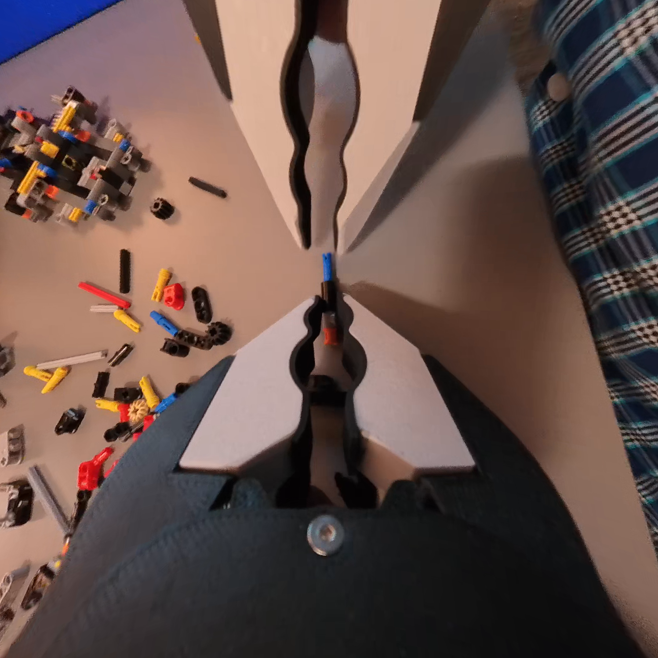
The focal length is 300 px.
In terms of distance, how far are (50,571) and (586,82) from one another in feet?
1.059

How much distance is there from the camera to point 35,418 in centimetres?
19.4

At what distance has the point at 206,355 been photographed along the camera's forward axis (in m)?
0.169

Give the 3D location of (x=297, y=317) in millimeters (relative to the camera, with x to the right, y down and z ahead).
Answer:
(-12, -4, 113)

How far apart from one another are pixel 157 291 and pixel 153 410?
0.071 m

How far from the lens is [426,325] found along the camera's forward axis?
0.461 ft

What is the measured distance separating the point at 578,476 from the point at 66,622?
0.502 ft

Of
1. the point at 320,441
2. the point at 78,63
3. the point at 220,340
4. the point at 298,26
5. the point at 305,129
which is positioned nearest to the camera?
the point at 298,26

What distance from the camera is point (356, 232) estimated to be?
0.138 m

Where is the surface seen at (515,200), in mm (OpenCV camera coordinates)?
(88, -61, 141)

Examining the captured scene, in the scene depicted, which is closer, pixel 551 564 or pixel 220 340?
pixel 551 564

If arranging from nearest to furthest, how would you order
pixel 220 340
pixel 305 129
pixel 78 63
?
pixel 305 129 → pixel 220 340 → pixel 78 63

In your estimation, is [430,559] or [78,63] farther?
[78,63]

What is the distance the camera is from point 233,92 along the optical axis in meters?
0.101

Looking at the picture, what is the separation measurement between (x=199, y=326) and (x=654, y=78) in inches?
7.81

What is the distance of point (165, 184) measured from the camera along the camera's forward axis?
0.669ft

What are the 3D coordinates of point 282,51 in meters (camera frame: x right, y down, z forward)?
(-0.015, -0.085, 0.091)

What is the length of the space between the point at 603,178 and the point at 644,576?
13.7 cm

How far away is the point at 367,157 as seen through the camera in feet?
0.351

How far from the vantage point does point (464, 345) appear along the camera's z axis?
13.5 centimetres

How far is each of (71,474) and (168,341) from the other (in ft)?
0.337

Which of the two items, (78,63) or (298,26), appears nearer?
(298,26)

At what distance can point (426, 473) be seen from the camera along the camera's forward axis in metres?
0.062
